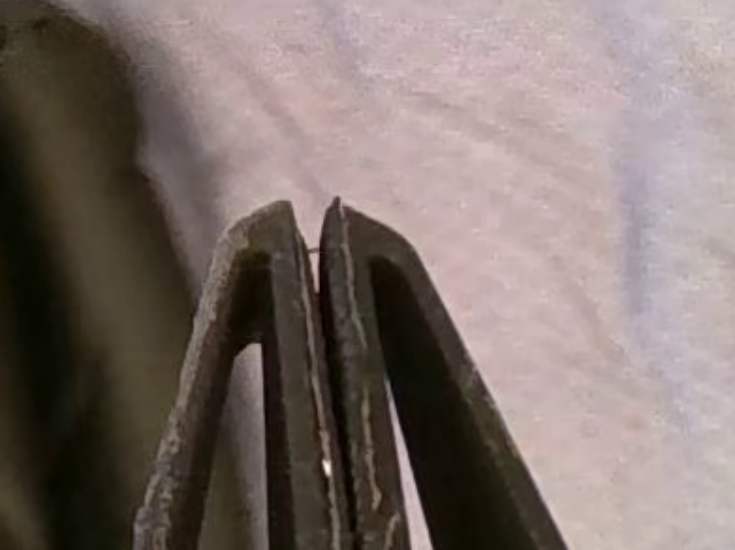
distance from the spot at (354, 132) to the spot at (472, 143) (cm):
3.3
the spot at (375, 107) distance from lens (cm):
34.0
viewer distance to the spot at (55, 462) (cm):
32.7
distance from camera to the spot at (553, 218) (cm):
33.3
